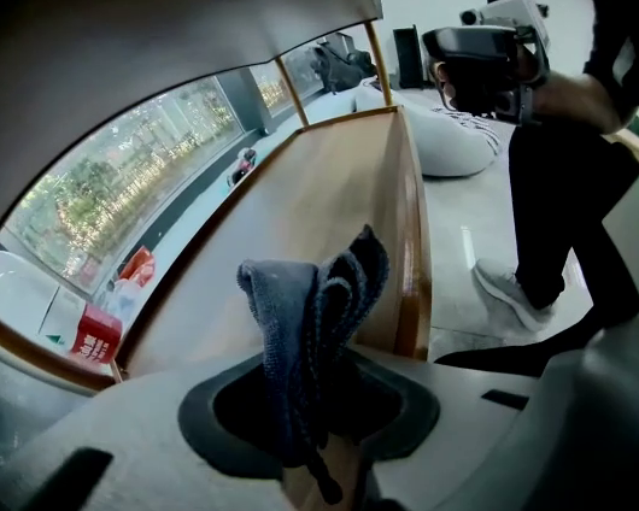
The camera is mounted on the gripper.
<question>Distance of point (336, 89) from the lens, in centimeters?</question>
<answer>103.5</answer>
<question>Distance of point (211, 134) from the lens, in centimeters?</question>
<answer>58.2</answer>
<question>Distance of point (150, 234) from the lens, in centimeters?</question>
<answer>39.4</answer>
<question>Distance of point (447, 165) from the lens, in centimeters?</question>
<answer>74.6</answer>
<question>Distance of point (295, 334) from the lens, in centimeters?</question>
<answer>8.3</answer>
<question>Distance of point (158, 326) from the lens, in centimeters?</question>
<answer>17.7</answer>
